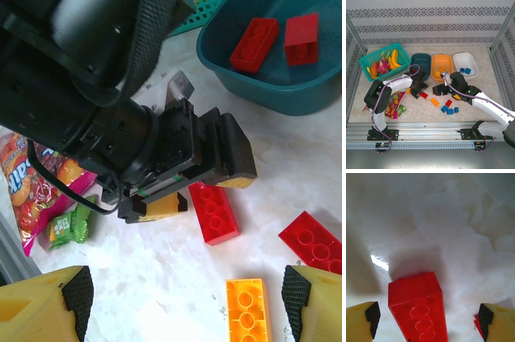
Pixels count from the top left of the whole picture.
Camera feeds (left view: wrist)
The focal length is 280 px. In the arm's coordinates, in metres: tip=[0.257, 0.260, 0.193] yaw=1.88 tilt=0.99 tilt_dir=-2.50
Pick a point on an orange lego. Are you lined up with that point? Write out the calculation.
Orange lego: pixel (247, 310)
Going straight down, the gripper lands at: (280, 298)
Offset right in the picture ≈ -0.025 m
Offset up in the picture ≈ -0.009 m
Picture right, in the arm's axes = (cos(yaw), sin(yaw)) = (cos(1.88), sin(1.88)) = (-0.304, 0.953)
Picture up, in the arm's axes = (-sin(yaw), cos(yaw)) = (-0.953, -0.304)
Move = offset right × picture right + offset up × picture up = -0.025 × (-0.304, 0.953) + (-0.009) × (-0.953, -0.304) = (0.016, -0.021) m
Target = tip + move = (0.257, 0.260) + (0.016, -0.021) = (0.273, 0.239) m
Length of the move = √(0.016² + (-0.021)²) = 0.026 m
Lined up (within 0.02 m)? 0.026 ≥ 0.02, so no
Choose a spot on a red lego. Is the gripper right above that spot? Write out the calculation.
Red lego: pixel (213, 212)
Going straight down, the gripper lands at: (280, 298)
Offset right in the picture ≈ -0.049 m
Offset up in the picture ≈ 0.079 m
Picture right, in the arm's axes = (cos(yaw), sin(yaw)) = (cos(1.88), sin(1.88)) = (-0.304, 0.953)
Picture up, in the arm's axes = (-sin(yaw), cos(yaw)) = (-0.953, -0.304)
Move = offset right × picture right + offset up × picture up = -0.049 × (-0.304, 0.953) + 0.079 × (-0.953, -0.304) = (-0.060, -0.071) m
Target = tip + move = (0.257, 0.260) + (-0.060, -0.071) = (0.197, 0.189) m
Length of the move = √((-0.060)² + (-0.071)²) = 0.093 m
Lined up (within 0.02 m)? 0.093 ≥ 0.02, so no
